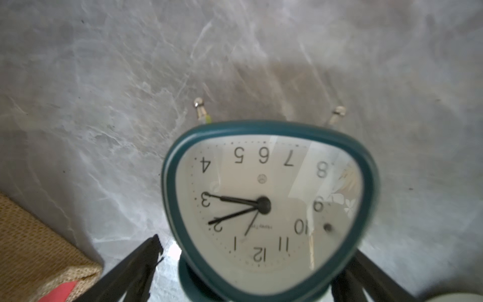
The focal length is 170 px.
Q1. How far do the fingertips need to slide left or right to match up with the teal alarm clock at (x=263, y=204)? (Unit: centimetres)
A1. right: 1.0

